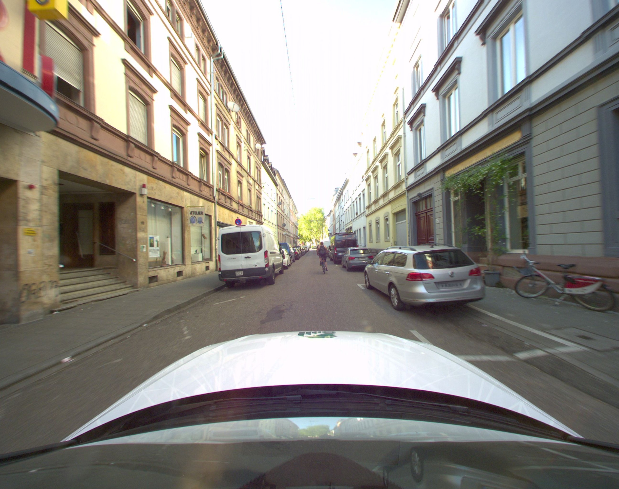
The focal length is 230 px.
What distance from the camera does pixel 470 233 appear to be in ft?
27.8

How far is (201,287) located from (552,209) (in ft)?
35.7

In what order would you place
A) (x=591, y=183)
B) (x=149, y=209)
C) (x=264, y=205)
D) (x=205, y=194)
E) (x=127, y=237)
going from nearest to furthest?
(x=591, y=183) < (x=127, y=237) < (x=149, y=209) < (x=205, y=194) < (x=264, y=205)

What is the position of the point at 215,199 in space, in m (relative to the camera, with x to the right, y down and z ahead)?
(-6.20, -2.67, 14.54)

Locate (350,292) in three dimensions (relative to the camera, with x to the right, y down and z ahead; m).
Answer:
(1.18, 1.59, 7.52)

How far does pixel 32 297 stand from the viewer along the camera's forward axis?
16.2 feet

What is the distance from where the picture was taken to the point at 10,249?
4.84 metres

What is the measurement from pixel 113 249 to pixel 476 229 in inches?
520

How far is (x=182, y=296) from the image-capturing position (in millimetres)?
7552

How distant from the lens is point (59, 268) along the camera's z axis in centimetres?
567

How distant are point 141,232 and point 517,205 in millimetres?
12572

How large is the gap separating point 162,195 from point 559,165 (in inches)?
499

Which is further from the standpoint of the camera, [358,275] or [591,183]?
[358,275]

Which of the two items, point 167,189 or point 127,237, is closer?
point 127,237

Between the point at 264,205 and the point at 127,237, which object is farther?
the point at 264,205

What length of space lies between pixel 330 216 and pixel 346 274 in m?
65.5

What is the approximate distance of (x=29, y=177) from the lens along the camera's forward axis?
16.4 feet

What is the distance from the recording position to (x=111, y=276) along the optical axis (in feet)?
26.5

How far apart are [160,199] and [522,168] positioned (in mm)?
12466

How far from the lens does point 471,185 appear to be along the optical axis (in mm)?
8020

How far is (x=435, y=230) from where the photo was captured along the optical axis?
1066cm

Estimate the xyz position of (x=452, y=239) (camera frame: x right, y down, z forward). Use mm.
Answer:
(5909, -144, 9837)

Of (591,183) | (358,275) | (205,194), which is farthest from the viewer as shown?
(205,194)
